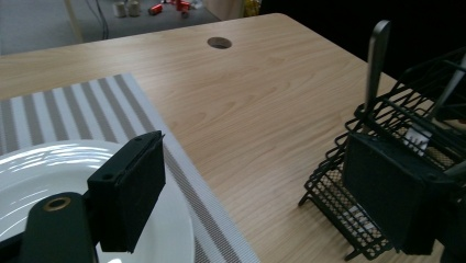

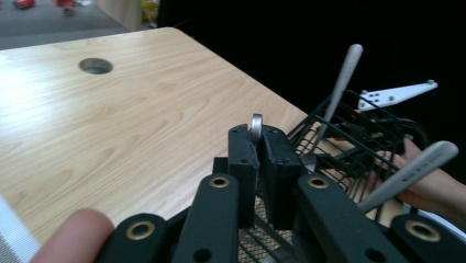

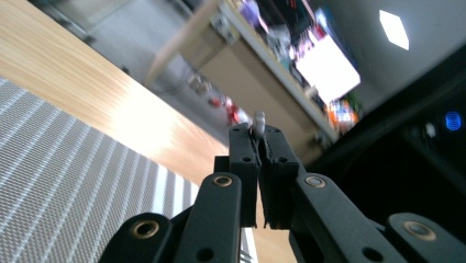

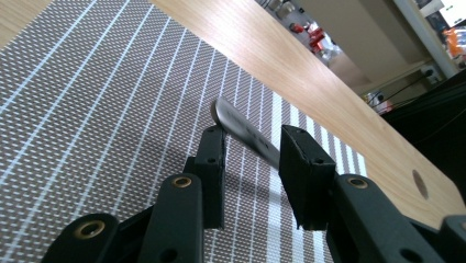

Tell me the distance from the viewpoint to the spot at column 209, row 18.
From the viewpoint of this photo, the spot at column 209, row 18 is 20 centimetres away.
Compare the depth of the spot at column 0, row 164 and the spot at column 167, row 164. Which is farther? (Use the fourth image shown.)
Of the spot at column 0, row 164 and the spot at column 167, row 164, the one sitting further away is the spot at column 167, row 164.
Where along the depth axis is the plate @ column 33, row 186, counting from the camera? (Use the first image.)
The scene depth at the plate @ column 33, row 186 is 20 centimetres.
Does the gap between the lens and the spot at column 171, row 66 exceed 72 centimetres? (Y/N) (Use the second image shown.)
N.
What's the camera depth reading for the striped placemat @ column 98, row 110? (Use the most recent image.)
In camera coordinates, the striped placemat @ column 98, row 110 has a depth of 11 centimetres.
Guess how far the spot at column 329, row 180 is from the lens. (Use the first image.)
The spot at column 329, row 180 is at a depth of 26 centimetres.
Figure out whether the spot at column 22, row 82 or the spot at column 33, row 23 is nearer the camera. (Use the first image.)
Between the spot at column 33, row 23 and the spot at column 22, row 82, the lens is nearest to the spot at column 22, row 82.
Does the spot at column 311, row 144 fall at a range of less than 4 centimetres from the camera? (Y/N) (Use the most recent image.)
N.
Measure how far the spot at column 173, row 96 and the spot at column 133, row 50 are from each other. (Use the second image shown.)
In the real scene, the spot at column 173, row 96 and the spot at column 133, row 50 are separated by 15 centimetres, point to point.
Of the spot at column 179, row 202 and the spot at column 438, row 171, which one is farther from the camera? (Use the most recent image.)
Of the spot at column 438, row 171 and the spot at column 179, row 202, the one sitting further away is the spot at column 438, row 171.
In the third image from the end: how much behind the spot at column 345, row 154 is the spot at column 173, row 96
The spot at column 173, row 96 is farther from the camera than the spot at column 345, row 154 by 6 centimetres.
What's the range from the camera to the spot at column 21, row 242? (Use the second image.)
The range from the camera to the spot at column 21, row 242 is 20 centimetres.
